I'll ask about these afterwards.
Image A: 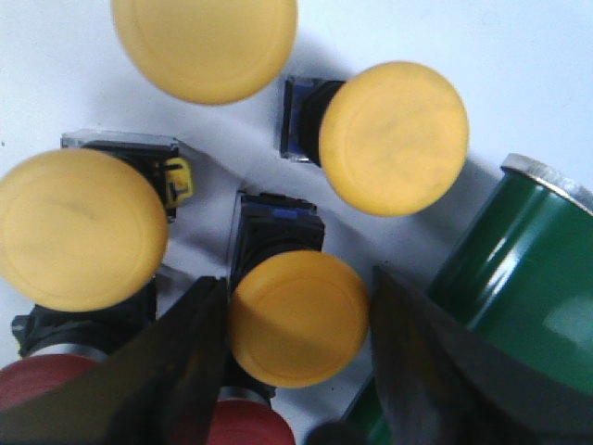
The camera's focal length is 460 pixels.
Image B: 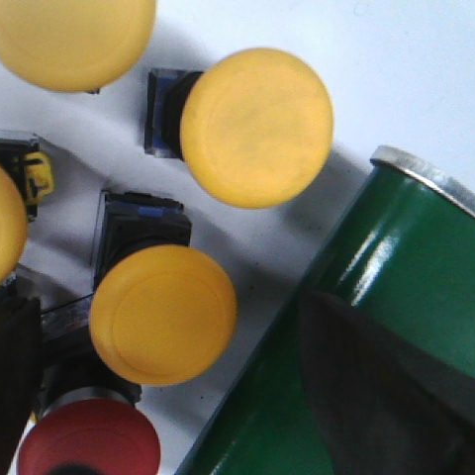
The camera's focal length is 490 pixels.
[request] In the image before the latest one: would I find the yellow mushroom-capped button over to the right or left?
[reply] right
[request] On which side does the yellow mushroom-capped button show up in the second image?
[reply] left
